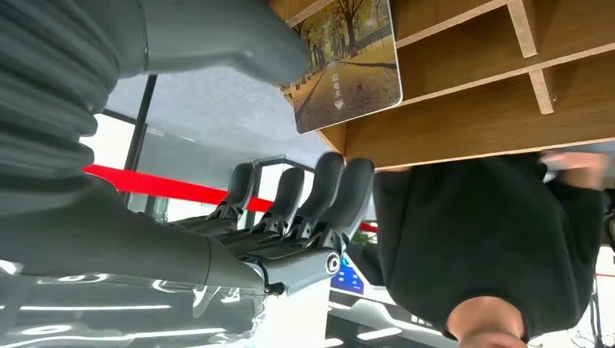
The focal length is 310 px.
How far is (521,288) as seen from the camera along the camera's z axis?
0.512 m

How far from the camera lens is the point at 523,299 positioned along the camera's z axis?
0.511 m

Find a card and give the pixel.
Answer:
(347,65)
